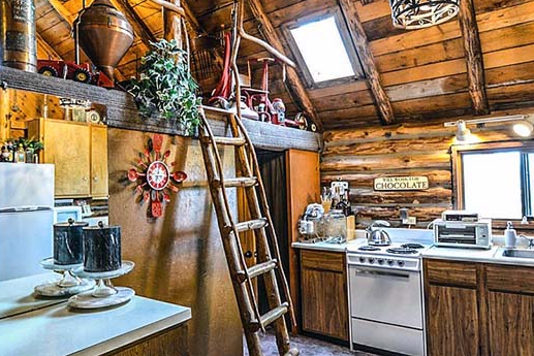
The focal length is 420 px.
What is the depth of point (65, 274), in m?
2.021
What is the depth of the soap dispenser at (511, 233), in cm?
364.1
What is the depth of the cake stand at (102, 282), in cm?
193.8
